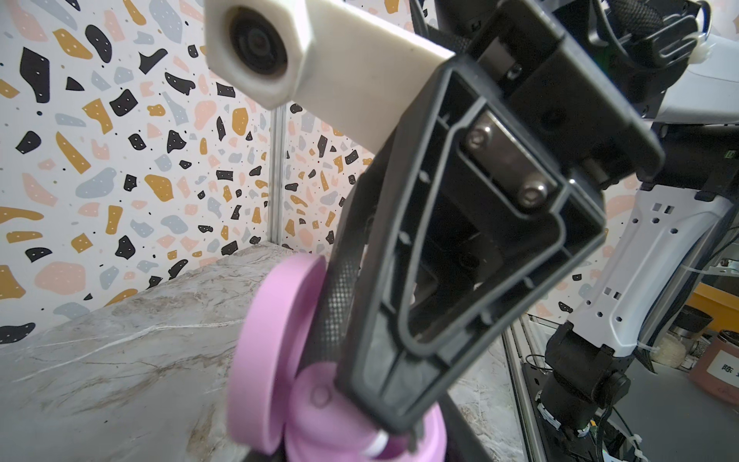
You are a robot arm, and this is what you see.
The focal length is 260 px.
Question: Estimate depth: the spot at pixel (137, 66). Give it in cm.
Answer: I'd estimate 44.1 cm.

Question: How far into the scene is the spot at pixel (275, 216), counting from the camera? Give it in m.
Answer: Roughly 0.867 m.

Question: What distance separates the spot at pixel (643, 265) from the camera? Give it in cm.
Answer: Roughly 30.8 cm from the viewpoint.

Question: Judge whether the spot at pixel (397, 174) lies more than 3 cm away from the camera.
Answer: yes

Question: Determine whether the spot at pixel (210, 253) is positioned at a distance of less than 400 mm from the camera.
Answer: no

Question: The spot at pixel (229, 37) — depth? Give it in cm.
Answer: About 8.8 cm from the camera.

